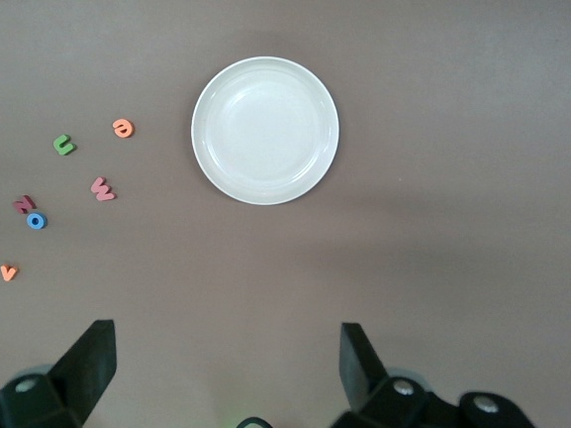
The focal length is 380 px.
Prompt: Could you tell me the width of the plate located at x=264, y=128 in mm?
Response: 198 mm

Prompt: What's the depth of the plate located at x=264, y=128 in this frame in mm?
Response: 534 mm

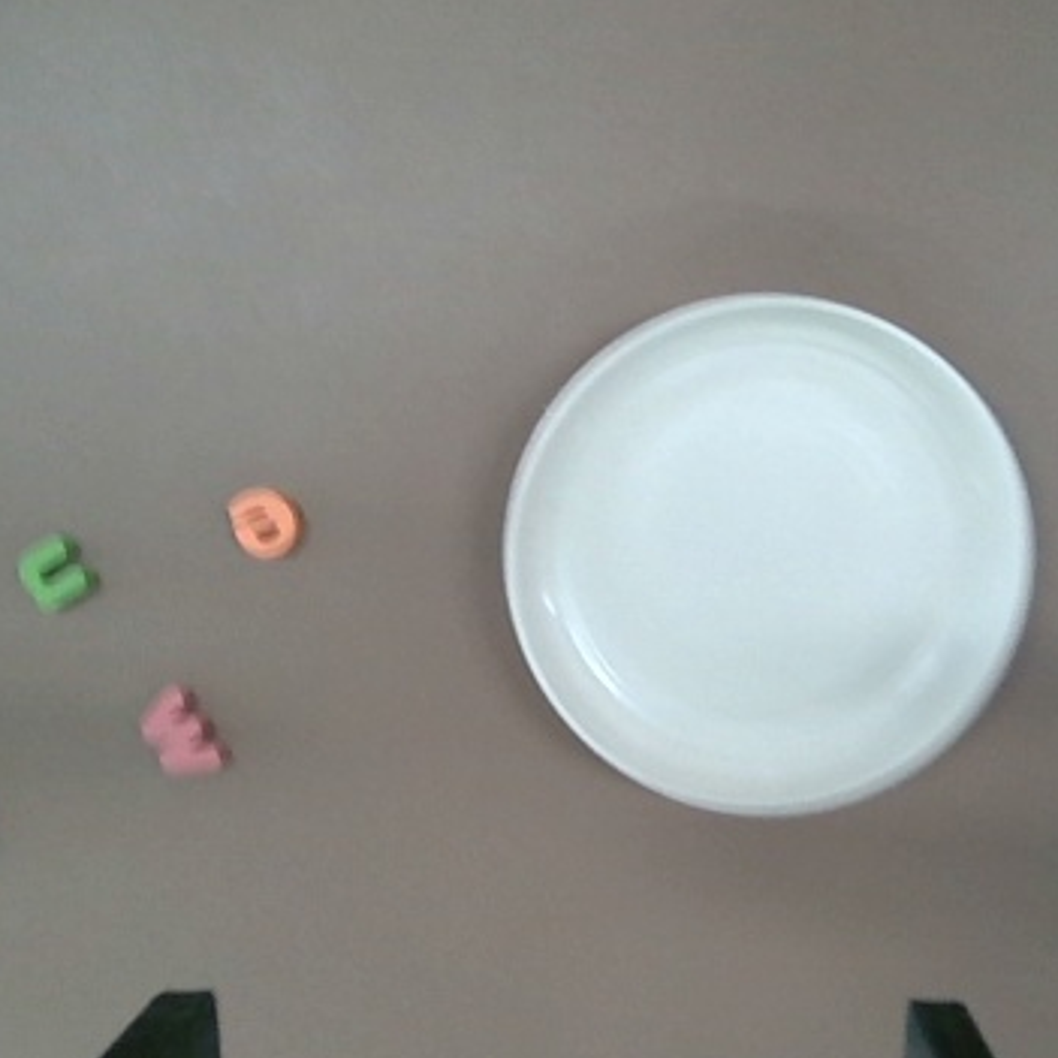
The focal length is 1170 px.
Prompt: What's the depth of the plate located at x=767, y=544 in this frame in mm?
Response: 462 mm

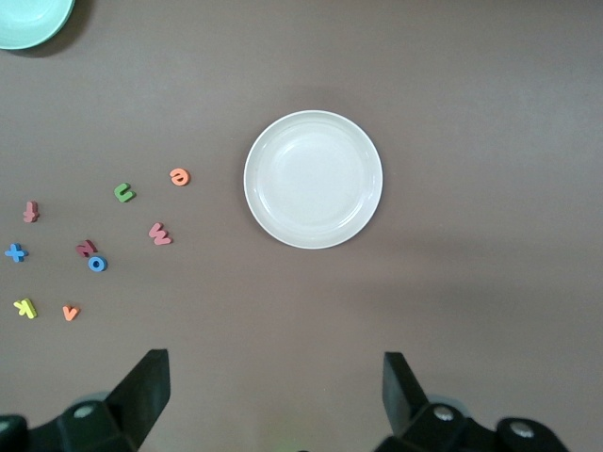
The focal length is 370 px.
Prompt: What's the depth of the plate located at x=313, y=181 in this frame in mm?
Response: 542 mm

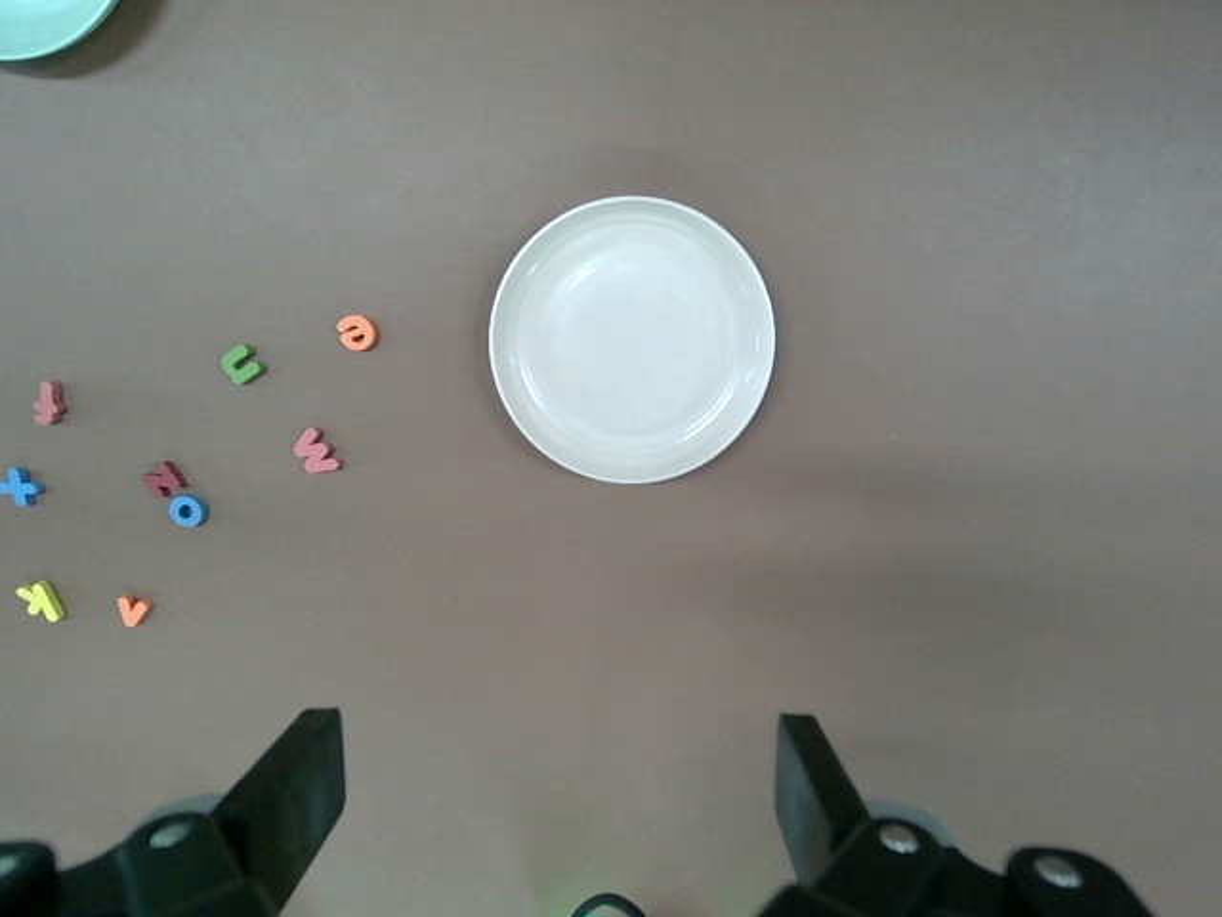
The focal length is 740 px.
Prompt: What's the depth of the plate located at x=631, y=335 in this frame in mm?
Response: 532 mm

